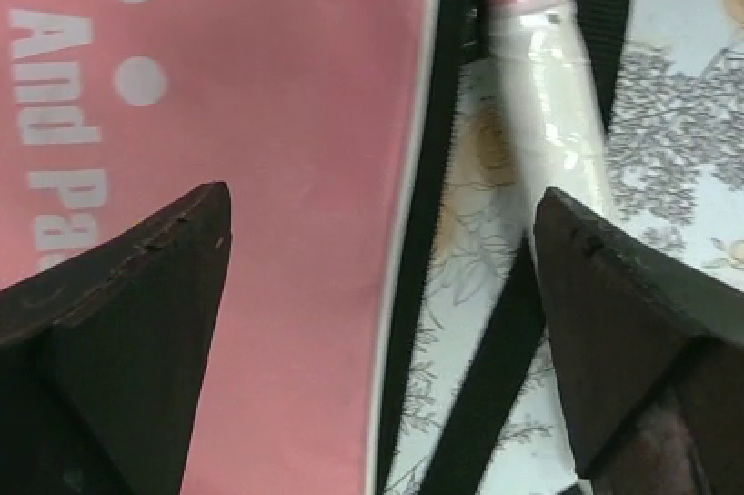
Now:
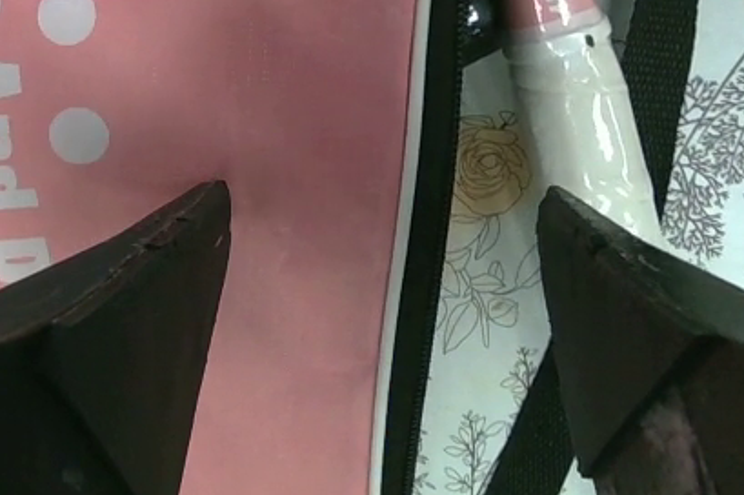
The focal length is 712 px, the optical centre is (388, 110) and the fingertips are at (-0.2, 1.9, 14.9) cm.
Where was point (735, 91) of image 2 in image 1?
[709, 86]
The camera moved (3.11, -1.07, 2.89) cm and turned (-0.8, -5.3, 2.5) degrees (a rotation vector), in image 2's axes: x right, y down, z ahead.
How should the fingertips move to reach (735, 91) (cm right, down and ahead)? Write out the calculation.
Match in image 1: (709, 86)
Lens distortion: small
With the camera's turn undone = (709, 86) rotated by (0.8, 5.3, -2.5) degrees = (791, 58)
Parallax in x = 791 − 735 = 56 px
Pixels from centre = 791 − 388 = 403 px
Depth = (focal length × move right − pixels from centre × move ahead) / parallax = (712 × 3.11 − 403 × 2.89) / 56 = (2214.32 − 1164.67) / 56 = 1049.65 / 56 = 18.7 cm
Right of the camera = (x − centre x) × depth / focal length = (735 − 388) × 18.7 / 712 = 9.1 cm
Down from the camera = (y − centre y) × depth / focal length = (91 − 110) × 18.7 / 712 = -0.5 cm
Offset = (right, down, depth) − fingertips = (9.1, -0.5, 18.7) − (-0.2, 1.9, 14.9) = (9.3, -2.4, 3.8) cm
Would the fingertips close on that exact spot? no
